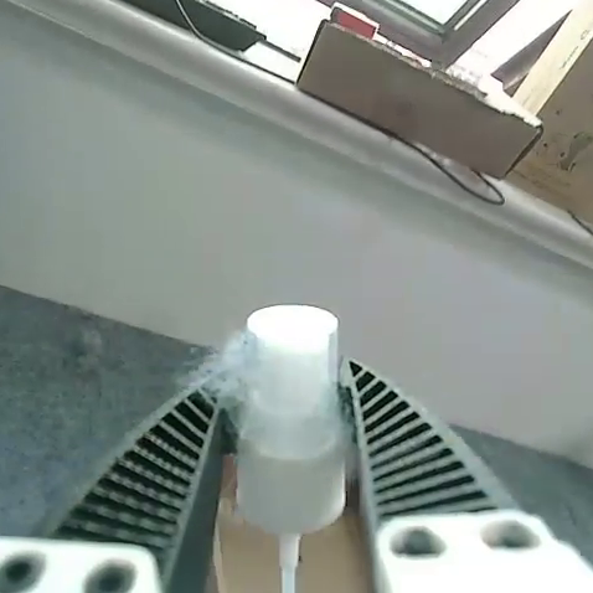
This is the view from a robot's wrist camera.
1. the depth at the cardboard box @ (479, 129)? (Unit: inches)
In this image, the depth of the cardboard box @ (479, 129) is roughly 16.0 in.
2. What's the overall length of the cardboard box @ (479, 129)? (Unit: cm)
The overall length of the cardboard box @ (479, 129) works out to 17.4 cm.
